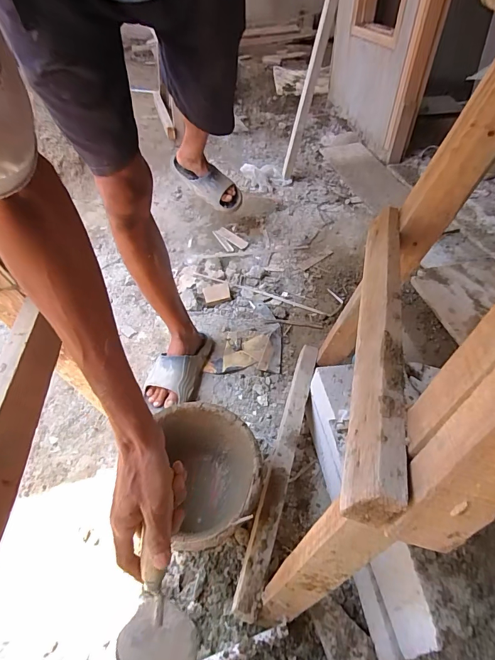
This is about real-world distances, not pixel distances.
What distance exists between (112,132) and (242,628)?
84.9 centimetres

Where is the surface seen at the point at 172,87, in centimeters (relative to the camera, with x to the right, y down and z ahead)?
(-14.8, -47.8, 72.0)

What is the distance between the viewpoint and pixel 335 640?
1.970ft

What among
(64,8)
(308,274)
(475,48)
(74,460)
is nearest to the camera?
(64,8)

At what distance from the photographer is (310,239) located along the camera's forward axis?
1474mm

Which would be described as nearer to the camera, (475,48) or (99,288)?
(99,288)

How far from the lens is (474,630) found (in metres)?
0.446

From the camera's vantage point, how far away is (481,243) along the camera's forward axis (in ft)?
4.571

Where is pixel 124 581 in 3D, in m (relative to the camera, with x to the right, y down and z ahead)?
(-0.224, 0.457, 0.665)

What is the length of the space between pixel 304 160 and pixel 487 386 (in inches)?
76.82

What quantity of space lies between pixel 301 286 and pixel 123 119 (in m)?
0.818

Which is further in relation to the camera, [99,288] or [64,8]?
[64,8]

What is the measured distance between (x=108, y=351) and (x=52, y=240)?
0.123m

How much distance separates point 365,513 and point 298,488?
0.553 metres

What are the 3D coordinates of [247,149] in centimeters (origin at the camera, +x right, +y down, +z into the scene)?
(-0.2, -102.2, 207.2)

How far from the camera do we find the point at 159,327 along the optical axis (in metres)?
1.144

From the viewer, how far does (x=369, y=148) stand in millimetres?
1931

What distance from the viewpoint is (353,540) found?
390 mm

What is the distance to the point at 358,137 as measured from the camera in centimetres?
203.2

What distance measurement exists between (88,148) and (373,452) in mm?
593

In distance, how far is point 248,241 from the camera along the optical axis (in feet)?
4.710

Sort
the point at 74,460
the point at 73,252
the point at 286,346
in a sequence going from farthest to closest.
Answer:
the point at 286,346 → the point at 74,460 → the point at 73,252

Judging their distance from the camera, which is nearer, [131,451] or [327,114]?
[131,451]
